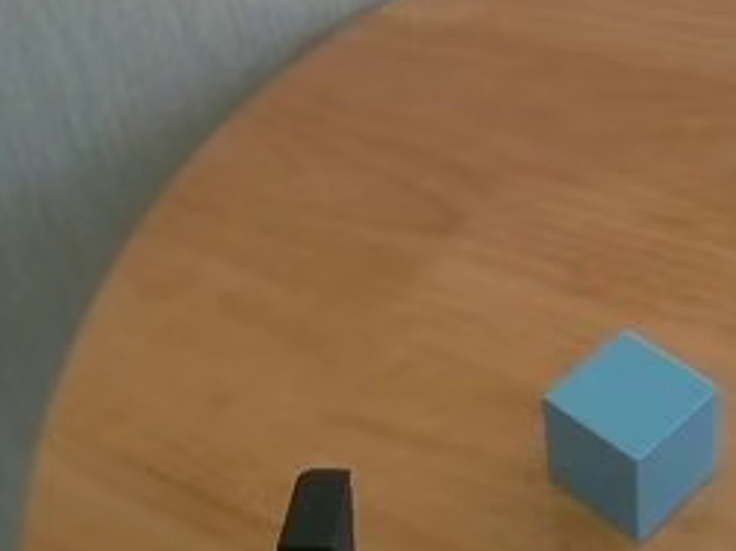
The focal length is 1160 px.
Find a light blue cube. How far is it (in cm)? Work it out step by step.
Pixel: (631, 422)
Edge pixels: (572, 492), (693, 371)
Apparent span = √((693 − 572)² + (492 − 371)²) = 171 px
Actual span ≈ 4.2 cm
Distance from the camera = focal length × actual span / apparent span = 1160 × 4.2 / 171 = 28.5 cm
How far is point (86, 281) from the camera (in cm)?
48.5
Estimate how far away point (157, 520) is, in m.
0.288
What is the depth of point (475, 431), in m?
0.303
